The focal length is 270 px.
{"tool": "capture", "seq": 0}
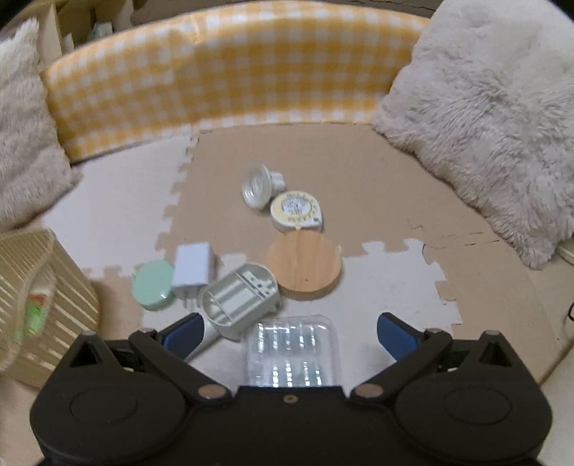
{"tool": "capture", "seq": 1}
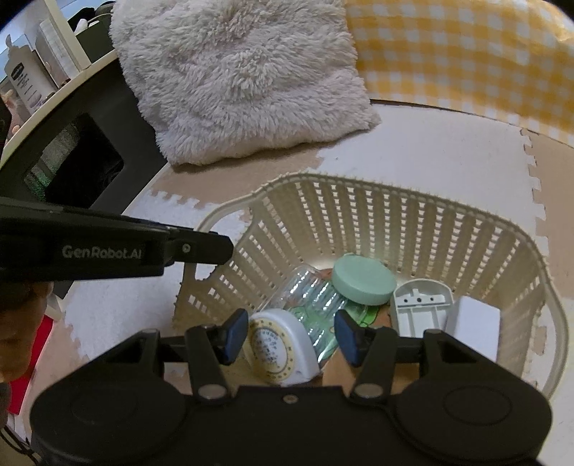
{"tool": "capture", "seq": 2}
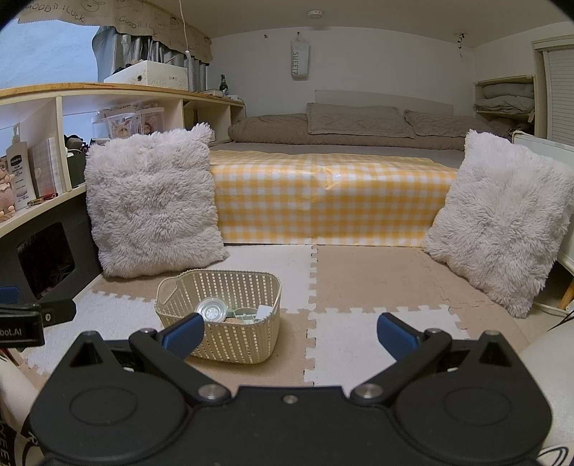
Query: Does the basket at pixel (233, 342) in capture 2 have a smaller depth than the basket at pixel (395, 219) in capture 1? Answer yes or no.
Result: No.
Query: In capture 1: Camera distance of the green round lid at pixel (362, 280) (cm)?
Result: 18.5cm.
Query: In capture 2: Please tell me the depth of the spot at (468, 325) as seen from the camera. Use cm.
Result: 41.9cm.
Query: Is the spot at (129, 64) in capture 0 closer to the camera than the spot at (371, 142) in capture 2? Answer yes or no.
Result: Yes.
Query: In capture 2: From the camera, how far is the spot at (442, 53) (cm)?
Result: 150.5cm.
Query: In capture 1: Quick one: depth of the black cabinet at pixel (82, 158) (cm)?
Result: 33.9cm.
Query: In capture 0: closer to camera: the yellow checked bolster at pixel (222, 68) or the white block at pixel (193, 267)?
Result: The white block.
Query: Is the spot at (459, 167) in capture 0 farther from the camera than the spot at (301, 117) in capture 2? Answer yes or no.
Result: No.
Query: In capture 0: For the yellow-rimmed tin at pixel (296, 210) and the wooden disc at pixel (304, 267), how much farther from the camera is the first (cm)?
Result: 4.5cm.
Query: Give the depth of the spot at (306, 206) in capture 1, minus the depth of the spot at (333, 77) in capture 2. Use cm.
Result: -155.8cm.
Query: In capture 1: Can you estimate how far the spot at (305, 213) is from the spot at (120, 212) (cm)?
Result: 41.0cm.
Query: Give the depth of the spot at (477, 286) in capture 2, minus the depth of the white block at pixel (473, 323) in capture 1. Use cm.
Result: 37.6cm.
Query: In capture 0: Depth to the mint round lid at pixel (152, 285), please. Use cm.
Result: 22.7cm.
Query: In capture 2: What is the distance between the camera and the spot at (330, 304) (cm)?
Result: 52.4cm.
